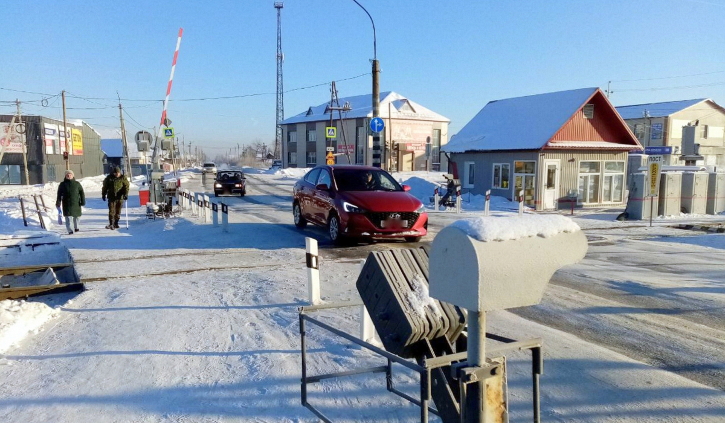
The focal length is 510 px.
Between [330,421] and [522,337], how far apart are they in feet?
8.38

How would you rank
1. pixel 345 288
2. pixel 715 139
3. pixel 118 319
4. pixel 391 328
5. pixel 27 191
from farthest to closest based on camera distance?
pixel 715 139 > pixel 27 191 > pixel 345 288 > pixel 118 319 > pixel 391 328

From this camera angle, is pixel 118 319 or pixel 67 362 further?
pixel 118 319

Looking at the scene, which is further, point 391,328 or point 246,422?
point 246,422

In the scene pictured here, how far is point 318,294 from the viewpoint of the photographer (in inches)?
244

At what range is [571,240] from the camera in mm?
2457

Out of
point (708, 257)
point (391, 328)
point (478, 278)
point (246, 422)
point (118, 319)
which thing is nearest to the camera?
point (478, 278)

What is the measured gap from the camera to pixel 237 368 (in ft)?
14.4

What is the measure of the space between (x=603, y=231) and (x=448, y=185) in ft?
28.4

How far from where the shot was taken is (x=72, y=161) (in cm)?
5828

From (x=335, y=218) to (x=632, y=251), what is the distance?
647cm

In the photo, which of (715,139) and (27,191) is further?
(715,139)

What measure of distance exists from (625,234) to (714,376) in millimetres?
10637

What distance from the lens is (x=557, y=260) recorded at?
2393 mm

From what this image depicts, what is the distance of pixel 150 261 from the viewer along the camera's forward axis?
9328 mm

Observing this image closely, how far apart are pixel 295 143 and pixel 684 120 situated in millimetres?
43418

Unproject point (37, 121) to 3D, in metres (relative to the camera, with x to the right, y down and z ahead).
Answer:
(-31.23, -8.63, 48.75)

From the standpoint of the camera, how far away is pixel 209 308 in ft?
20.1

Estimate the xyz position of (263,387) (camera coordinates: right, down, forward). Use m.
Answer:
(-0.79, 1.40, 4.05)

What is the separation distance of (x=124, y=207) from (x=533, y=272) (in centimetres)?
2106

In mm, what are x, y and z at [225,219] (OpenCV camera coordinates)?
(-3388, 201, 12492)

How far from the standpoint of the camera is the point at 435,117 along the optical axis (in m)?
59.6

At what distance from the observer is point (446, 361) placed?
8.25 feet
